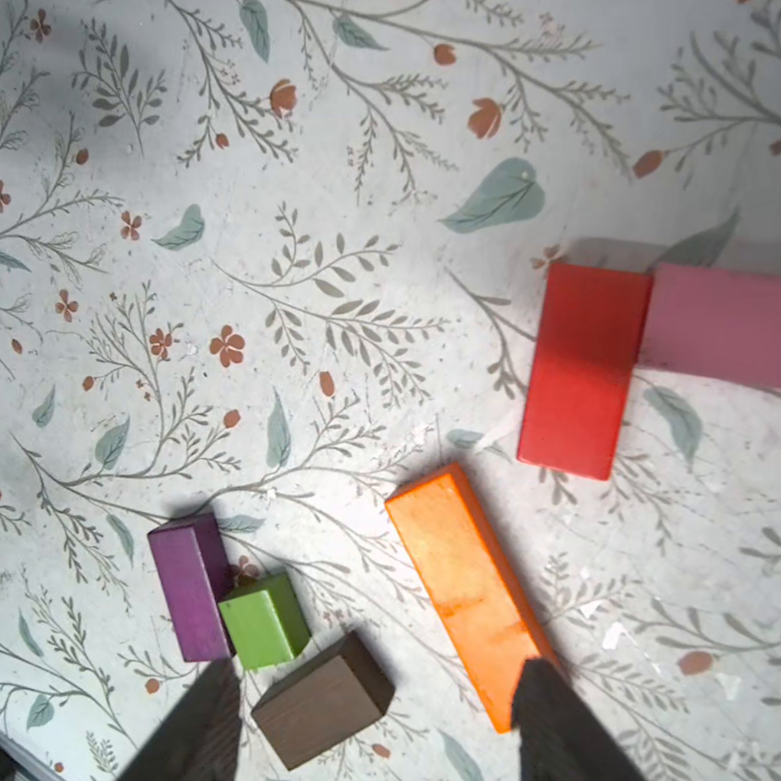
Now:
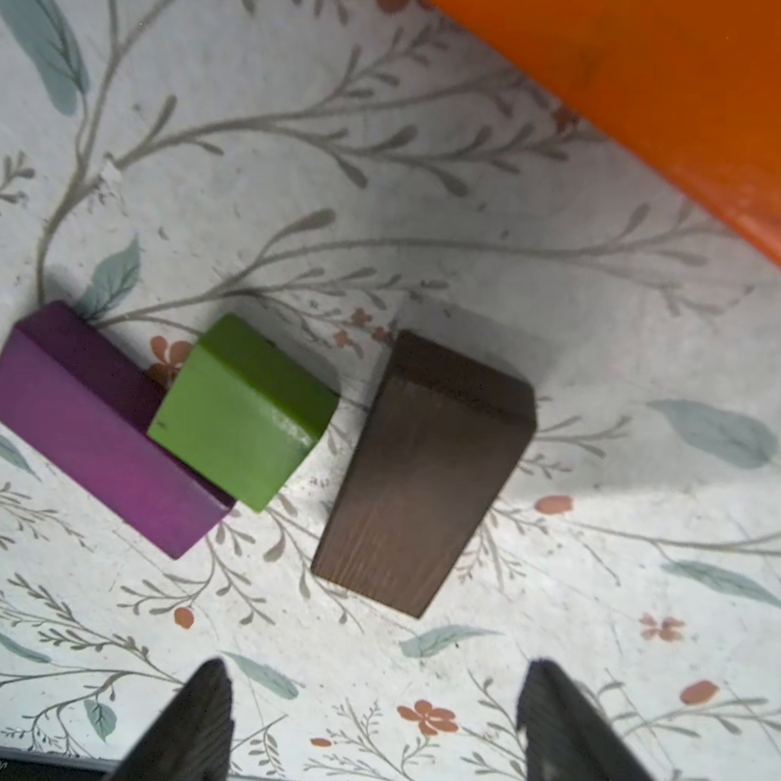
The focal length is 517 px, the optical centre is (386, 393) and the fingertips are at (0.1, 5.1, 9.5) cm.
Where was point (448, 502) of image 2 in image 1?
[333, 722]
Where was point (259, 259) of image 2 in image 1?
[311, 563]
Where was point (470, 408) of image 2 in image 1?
[362, 689]
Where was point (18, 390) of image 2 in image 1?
[171, 546]
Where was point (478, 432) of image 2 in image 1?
[360, 701]
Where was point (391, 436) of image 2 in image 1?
[324, 678]
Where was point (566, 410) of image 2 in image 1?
[405, 709]
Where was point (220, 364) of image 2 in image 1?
[271, 602]
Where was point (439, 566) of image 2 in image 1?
[313, 750]
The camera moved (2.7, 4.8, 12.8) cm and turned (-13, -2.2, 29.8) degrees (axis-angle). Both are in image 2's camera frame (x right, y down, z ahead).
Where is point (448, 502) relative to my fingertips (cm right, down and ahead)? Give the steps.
Match in image 1: (333, 722)
Lens distortion: small, but non-square pixels can throw off triangulation
Depth by eye ≈ 10.6 cm
Right of the camera = (x - centre x) * depth / focal length = (448 - 386) * 10.6 / 517 = 1.3 cm
Down from the camera = (y - centre y) * depth / focal length = (502 - 393) * 10.6 / 517 = 2.2 cm
From the fingertips = (right, down, depth) - fingertips = (1.3, 2.2, 10.6) - (0.1, 5.1, 9.5) = (1.2, -2.9, 1.1) cm
Between the fingers? no
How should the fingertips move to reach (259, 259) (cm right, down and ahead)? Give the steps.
Match in image 1: (311, 563)
Lens distortion: small, but non-square pixels can throw off triangulation
Depth by eye ≈ 10.4 cm
Right of the camera ≈ -2.5 cm
Down from the camera ≈ -2.5 cm
From the fingertips = (right, down, depth) - fingertips = (-2.5, -2.5, 10.4) - (0.1, 5.1, 9.5) = (-2.6, -7.6, 0.9) cm
Between the fingers? no
